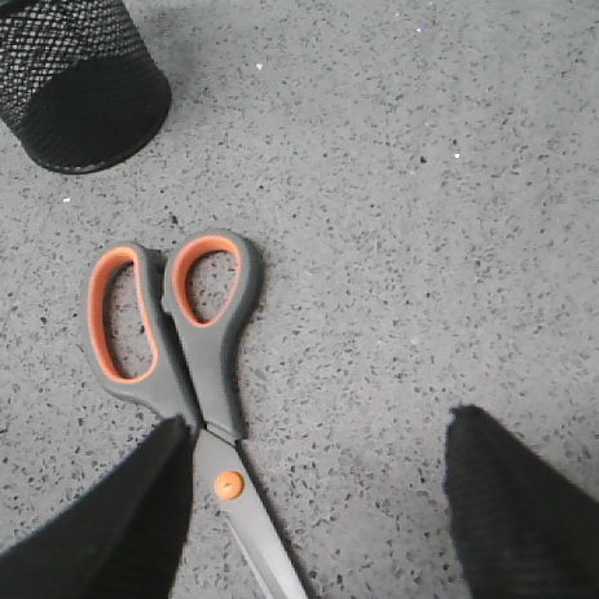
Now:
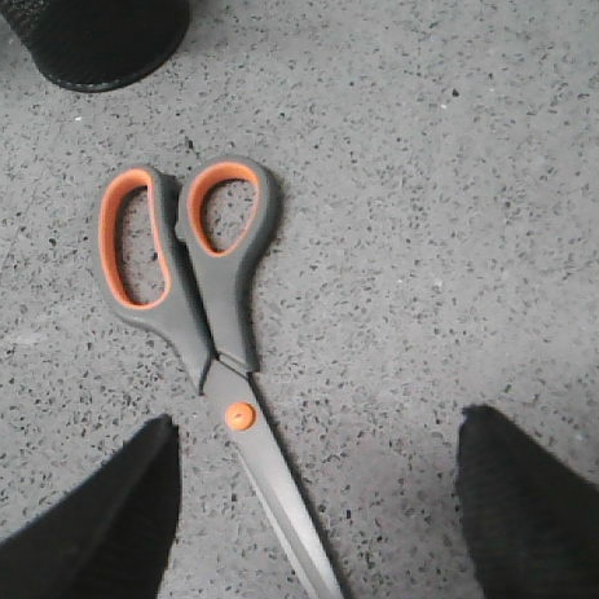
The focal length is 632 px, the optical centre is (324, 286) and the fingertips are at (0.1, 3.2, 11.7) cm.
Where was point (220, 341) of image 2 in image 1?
[207, 411]
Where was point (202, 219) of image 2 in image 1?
[187, 291]
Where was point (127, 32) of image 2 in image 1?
[111, 118]
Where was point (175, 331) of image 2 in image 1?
[163, 403]
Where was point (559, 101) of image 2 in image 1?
[520, 163]
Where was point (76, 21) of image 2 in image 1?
[63, 109]
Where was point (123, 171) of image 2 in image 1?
[110, 248]
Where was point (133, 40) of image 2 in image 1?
[118, 124]
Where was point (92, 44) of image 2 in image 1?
[78, 130]
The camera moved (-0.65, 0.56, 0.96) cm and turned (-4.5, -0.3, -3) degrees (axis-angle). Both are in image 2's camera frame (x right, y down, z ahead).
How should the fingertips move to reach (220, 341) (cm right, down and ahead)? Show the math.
Match in image 1: (207, 411)
Lens distortion: small
Without the rotation = (207, 411) rotated by (4.5, 0.3, 3) degrees = (207, 354)
Disparity in x = 207 - 220 = -13 px
Pixels from centre = 207 - 324 = -117 px
Depth = (focal length · move right - pixels from centre · move ahead) / disparity = (632 · (-0.65) - (-117) · 0.96) / (-13) = (-410.8 - (-112.32)) / (-13) = -298.48 / (-13) = 23.0 cm
Right of the camera = (x - centre x) · depth / focal length = (220 - 324) · 23.0 / 632 = -3.8 cm
Down from the camera = (y - centre y) · depth / focal length = (341 - 286) · 23.0 / 632 = 2.0 cm
Offset = (right, down, depth) - fingertips = (-3.8, 2.0, 23.0) - (0.1, 3.2, 11.7) = (-3.9, -1.2, 11.3) cm
Between the fingers? no
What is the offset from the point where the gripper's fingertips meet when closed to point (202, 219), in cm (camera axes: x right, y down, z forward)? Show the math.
Match in image 1: (187, 291)
Lens distortion: small
Without the rotation = (187, 291) rotated by (4.5, 0.3, 3) degrees = (191, 234)
Disparity in y = 234 - 219 = 15 px
Pixels from centre = 234 - 286 = -52 px
Depth = (focal length · move down - pixels from centre · move ahead) / disparity = (632 · 0.56 - (-52) · 0.96) / 15 = (353.92 - (-49.92)) / 15 = 403.84 / 15 = 26.9 cm
Right of the camera = (x - centre x) · depth / focal length = (202 - 324) · 26.9 / 632 = -5.2 cm
Down from the camera = (y - centre y) · depth / focal length = (219 - 286) · 26.9 / 632 = -2.9 cm
Offset = (right, down, depth) - fingertips = (-5.2, -2.9, 26.9) - (0.1, 3.2, 11.7) = (-5.3, -6.1, 15.2) cm
Between the fingers? no
